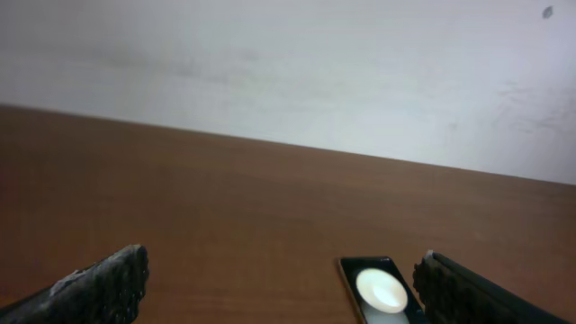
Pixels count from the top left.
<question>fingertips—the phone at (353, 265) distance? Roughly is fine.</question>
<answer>29 centimeters</answer>
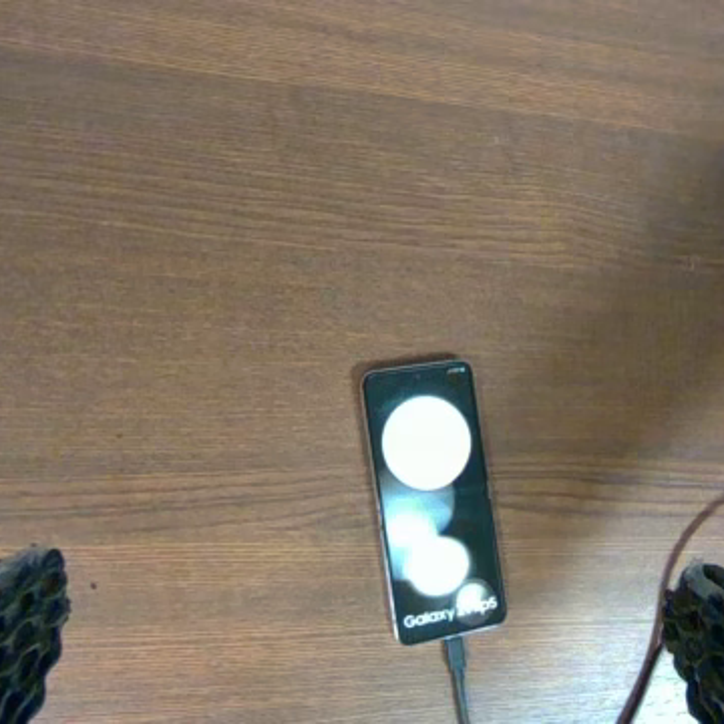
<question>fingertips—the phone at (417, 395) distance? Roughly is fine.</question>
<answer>31 centimeters</answer>
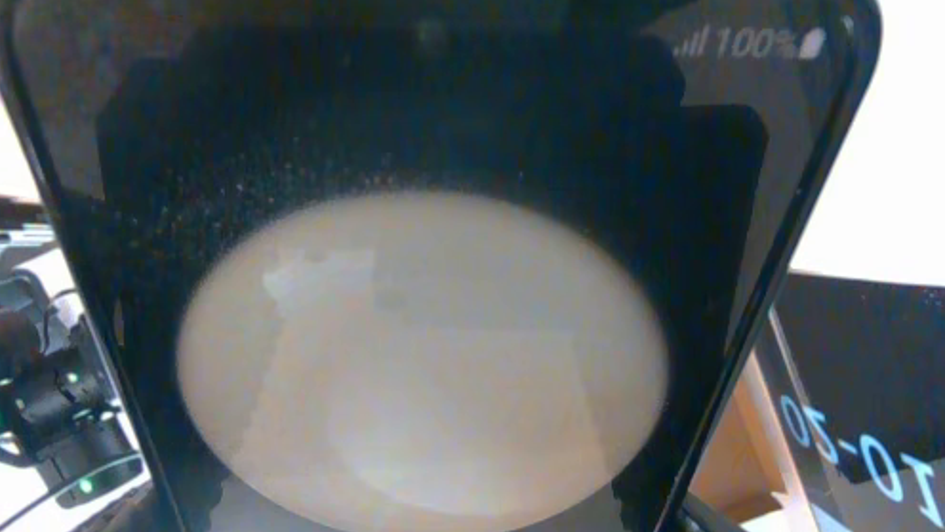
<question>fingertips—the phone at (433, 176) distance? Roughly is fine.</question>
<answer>6 centimeters</answer>
